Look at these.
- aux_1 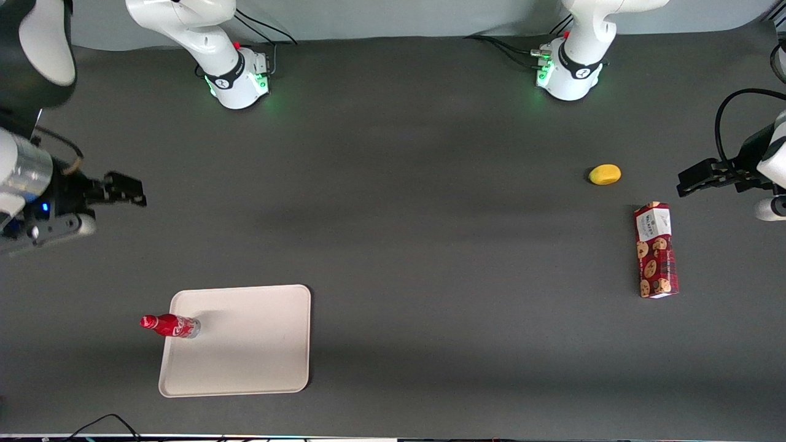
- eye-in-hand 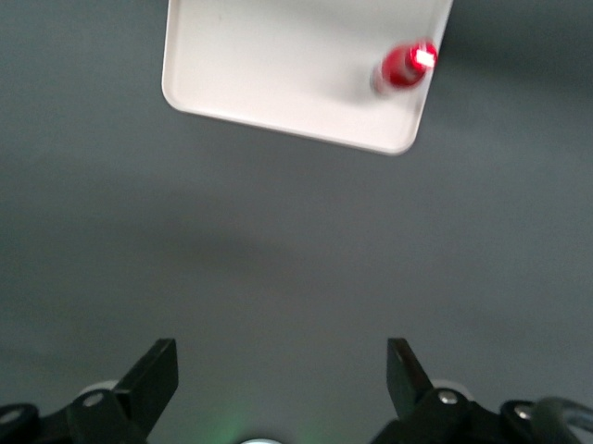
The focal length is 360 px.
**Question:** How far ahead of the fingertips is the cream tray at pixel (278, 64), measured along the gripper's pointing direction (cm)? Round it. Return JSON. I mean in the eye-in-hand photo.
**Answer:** {"answer_cm": 37}

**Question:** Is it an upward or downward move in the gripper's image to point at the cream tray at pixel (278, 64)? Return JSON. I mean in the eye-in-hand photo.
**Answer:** {"answer": "up"}

